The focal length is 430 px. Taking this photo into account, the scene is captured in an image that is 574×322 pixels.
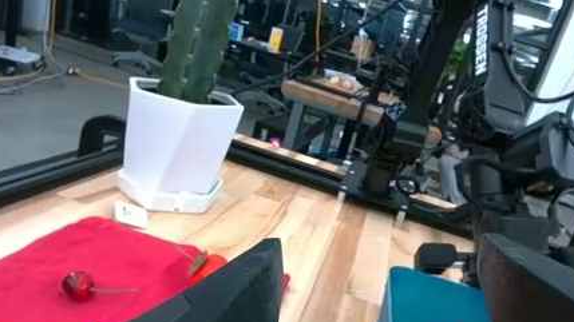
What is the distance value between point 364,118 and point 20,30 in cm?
362.3

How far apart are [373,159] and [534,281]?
0.68m

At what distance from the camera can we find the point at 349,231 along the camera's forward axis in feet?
2.10

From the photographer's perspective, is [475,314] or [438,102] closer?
[475,314]

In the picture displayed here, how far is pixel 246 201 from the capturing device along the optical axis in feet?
2.13

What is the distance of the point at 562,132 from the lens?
0.41 metres

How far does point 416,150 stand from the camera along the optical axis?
27.65 inches

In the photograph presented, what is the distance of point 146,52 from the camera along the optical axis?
5089 millimetres

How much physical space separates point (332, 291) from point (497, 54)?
34.9cm

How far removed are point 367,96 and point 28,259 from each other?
1.77 meters

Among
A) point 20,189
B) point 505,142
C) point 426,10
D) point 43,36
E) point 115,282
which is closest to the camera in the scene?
point 115,282

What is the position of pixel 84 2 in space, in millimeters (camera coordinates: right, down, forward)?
(-2180, -1733, 5074)

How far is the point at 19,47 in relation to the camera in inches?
160.01

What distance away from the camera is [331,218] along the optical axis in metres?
0.67

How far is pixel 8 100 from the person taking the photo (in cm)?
327.3

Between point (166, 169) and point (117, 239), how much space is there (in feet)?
0.36

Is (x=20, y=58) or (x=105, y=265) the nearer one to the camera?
(x=105, y=265)

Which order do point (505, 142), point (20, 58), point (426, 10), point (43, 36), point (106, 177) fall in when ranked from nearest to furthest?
1. point (505, 142)
2. point (106, 177)
3. point (426, 10)
4. point (20, 58)
5. point (43, 36)

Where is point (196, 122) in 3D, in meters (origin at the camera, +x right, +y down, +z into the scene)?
(-0.103, -0.044, 0.520)

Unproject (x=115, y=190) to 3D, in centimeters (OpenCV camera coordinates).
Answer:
(-21.5, 3.8, 57.8)

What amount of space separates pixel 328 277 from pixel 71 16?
5485mm

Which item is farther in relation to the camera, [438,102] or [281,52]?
[281,52]

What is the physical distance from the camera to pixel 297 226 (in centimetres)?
61.1
